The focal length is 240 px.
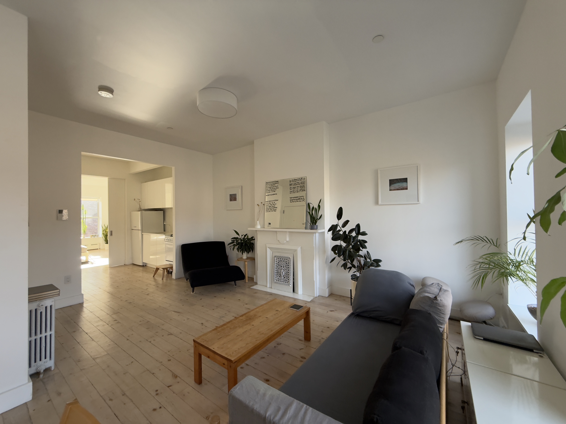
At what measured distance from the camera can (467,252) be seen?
304 cm

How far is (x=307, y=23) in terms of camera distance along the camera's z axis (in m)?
1.93

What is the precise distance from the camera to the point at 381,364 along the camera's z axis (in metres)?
1.60

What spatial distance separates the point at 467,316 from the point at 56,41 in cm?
474

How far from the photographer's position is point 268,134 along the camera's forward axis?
4527 mm

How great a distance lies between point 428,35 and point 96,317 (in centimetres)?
494

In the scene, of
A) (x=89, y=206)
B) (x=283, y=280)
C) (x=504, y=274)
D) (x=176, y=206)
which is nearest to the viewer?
(x=504, y=274)

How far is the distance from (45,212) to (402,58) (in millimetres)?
5107

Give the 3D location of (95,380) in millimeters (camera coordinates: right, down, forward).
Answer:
(-1588, 1425, 2053)

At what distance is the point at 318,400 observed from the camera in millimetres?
1282

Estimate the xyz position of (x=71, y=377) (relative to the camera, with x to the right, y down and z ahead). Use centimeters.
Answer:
(-182, 143, 209)

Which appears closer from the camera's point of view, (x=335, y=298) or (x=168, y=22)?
(x=168, y=22)

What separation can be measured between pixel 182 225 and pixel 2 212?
3.63 meters

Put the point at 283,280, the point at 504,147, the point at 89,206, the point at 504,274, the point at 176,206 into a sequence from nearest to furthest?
1. the point at 504,274
2. the point at 504,147
3. the point at 283,280
4. the point at 176,206
5. the point at 89,206

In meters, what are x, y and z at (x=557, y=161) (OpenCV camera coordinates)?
(1.48, -0.27, 1.31)

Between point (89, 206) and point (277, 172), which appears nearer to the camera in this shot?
point (277, 172)

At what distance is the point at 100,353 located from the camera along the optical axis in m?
2.45

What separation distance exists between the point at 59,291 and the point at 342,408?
254cm

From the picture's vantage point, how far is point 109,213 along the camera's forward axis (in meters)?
6.41

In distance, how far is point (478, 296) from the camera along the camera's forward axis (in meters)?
2.97

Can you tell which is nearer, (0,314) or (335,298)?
(0,314)

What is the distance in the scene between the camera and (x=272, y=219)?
4484 millimetres

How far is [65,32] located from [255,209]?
3447mm
